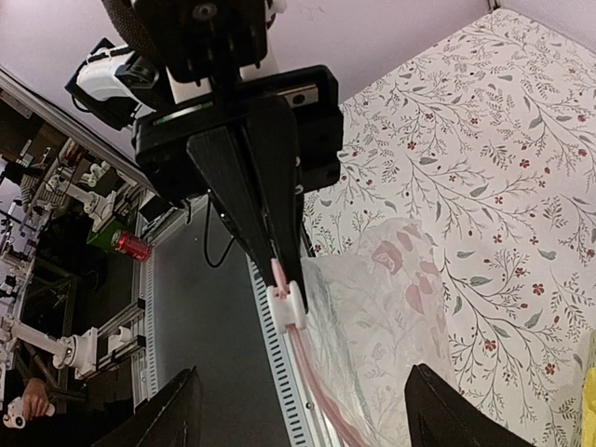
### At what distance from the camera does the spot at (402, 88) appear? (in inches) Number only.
24.4

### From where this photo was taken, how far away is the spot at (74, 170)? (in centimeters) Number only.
76.6

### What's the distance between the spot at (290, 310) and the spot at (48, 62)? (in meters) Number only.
0.766

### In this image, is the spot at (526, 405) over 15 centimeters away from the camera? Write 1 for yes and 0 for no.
1

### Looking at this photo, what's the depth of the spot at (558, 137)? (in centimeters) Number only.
38.0

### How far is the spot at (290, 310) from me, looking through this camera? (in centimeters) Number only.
11.3

